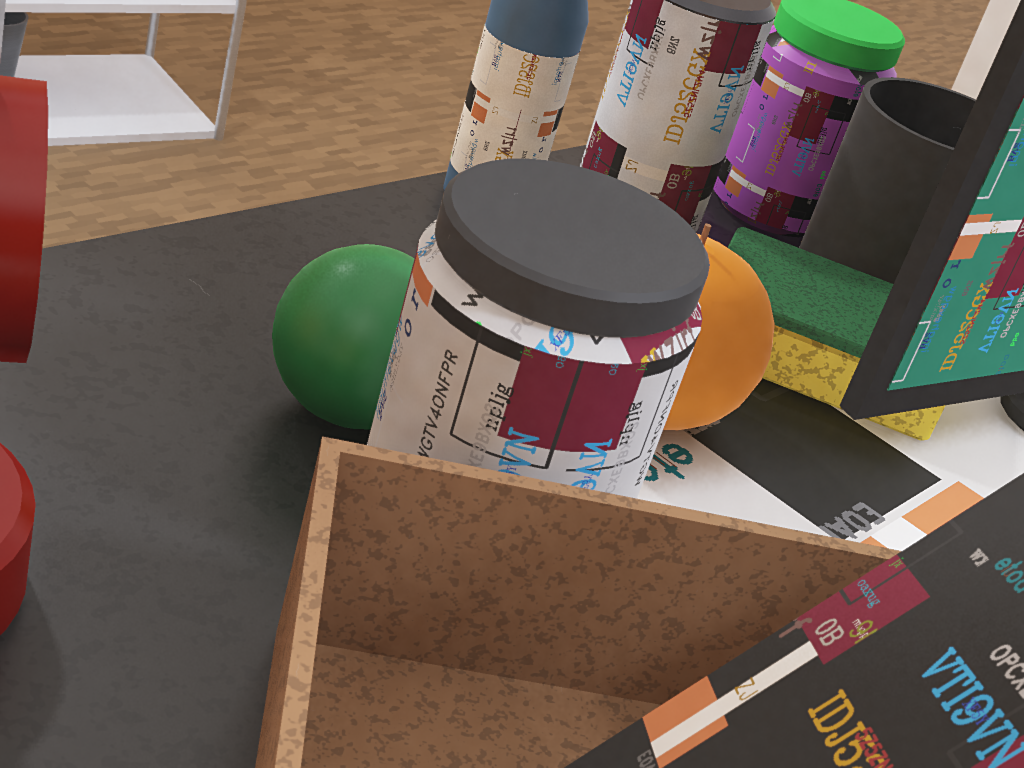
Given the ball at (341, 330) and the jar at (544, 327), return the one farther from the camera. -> The ball
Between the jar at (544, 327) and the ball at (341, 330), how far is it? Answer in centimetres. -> 11.8 cm
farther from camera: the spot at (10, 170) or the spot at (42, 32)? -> The spot at (42, 32)
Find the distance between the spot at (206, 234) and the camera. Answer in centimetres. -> 66.7 cm
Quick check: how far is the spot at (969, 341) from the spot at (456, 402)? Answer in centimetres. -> 18.0 cm
